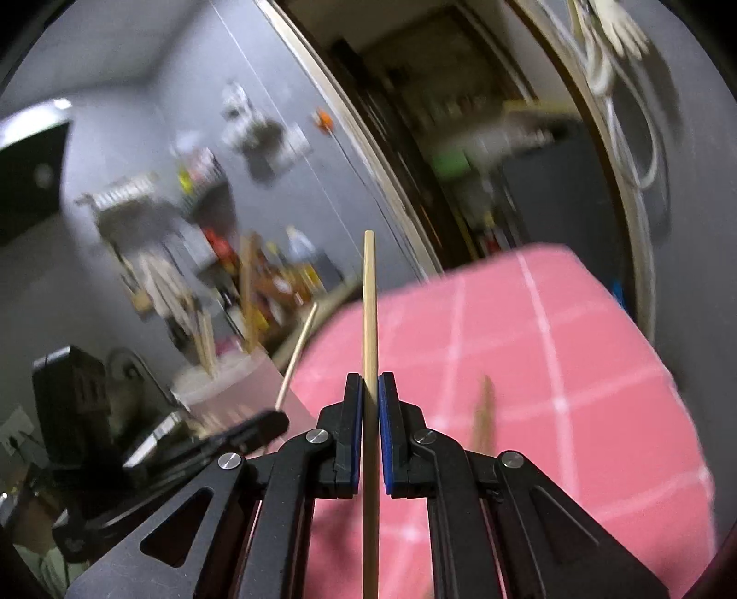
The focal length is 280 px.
<question>Is the point at (419, 117) at a shallower depth than the point at (579, 190)? (Y/N)</question>
<answer>N</answer>
<question>What's the depth to the point at (172, 188)? No need to be exact.</question>
<answer>951 millimeters</answer>
<question>Please give distance of the point at (444, 102) from the point at (413, 248). No need to be exact.</question>
<answer>1502 millimeters</answer>
<question>Which sits closer to the camera, the point at (270, 425) or the point at (222, 158), in this frame?</question>
<answer>the point at (270, 425)</answer>
